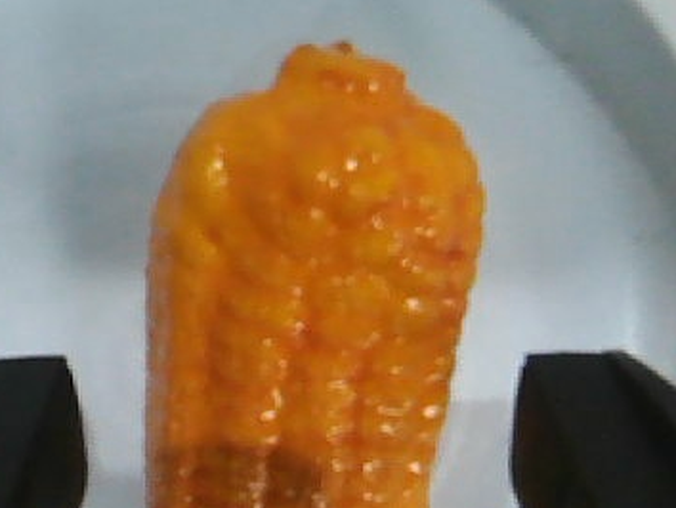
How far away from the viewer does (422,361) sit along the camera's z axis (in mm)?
118

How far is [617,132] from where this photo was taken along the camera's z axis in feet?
0.51

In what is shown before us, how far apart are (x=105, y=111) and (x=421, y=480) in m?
0.08

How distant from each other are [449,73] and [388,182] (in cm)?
5.1

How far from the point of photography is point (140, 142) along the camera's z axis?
0.15 m

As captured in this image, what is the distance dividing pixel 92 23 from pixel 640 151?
0.09 meters

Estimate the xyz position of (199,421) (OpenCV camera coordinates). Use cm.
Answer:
(-1.7, 2.1, 11.8)

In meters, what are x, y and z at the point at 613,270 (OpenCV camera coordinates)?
(0.046, 0.002, 0.163)

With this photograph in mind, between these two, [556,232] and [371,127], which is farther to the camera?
[556,232]

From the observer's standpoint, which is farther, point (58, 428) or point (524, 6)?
point (524, 6)

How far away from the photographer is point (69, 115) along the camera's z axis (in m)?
0.15

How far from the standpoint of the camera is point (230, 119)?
11.2 cm

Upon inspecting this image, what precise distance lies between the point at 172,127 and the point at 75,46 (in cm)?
2.0

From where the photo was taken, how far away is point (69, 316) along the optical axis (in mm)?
162

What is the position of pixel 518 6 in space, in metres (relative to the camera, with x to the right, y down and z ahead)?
(0.029, -0.040, 0.150)

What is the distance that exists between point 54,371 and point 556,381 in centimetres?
5.5

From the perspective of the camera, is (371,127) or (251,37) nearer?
(371,127)

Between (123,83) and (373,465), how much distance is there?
73mm

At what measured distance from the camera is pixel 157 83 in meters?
0.15

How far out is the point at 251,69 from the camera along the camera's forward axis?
0.497 feet

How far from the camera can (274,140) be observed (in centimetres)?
10.9
